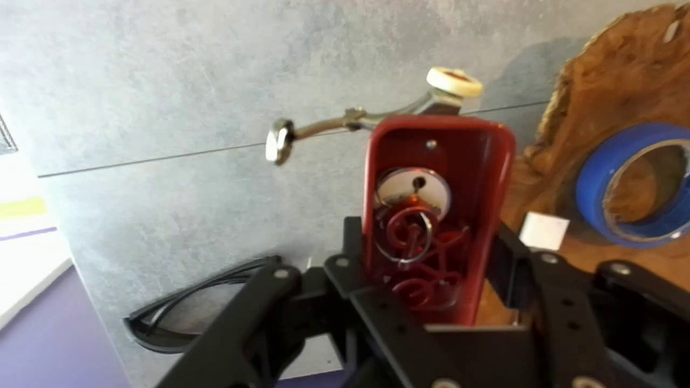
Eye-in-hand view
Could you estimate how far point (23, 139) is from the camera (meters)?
0.27 meters

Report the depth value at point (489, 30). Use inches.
11 inches

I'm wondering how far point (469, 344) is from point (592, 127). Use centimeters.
26 centimeters

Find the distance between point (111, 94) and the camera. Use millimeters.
264 millimeters

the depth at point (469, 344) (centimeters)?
9 centimeters

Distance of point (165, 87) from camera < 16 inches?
Yes

